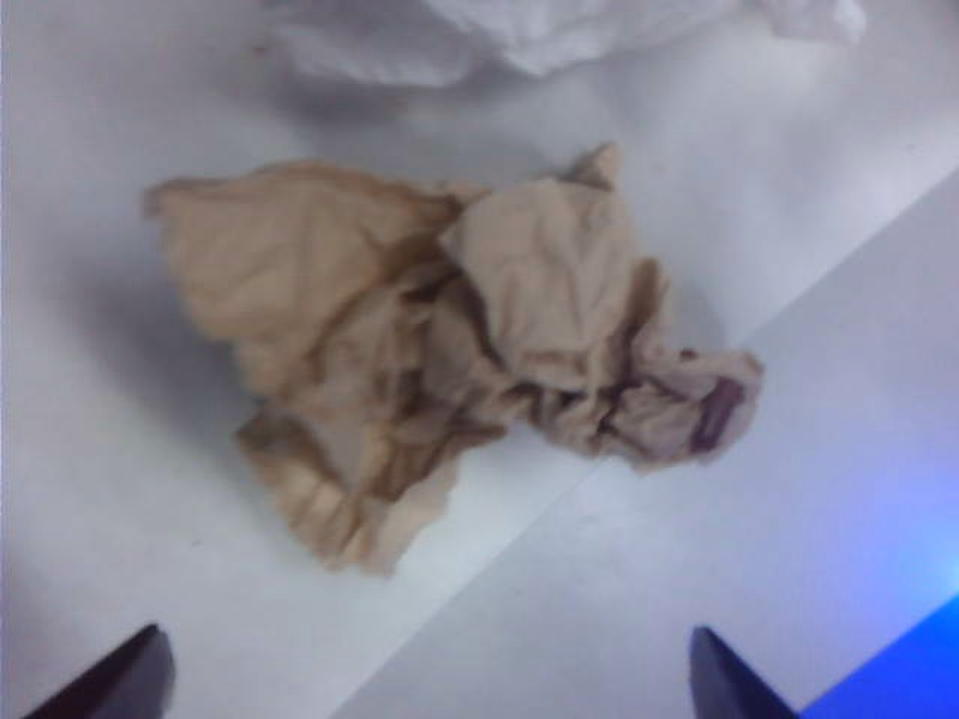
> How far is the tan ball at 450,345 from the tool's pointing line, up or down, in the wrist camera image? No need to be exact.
up: 2 cm
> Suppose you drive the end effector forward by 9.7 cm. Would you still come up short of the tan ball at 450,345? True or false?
false
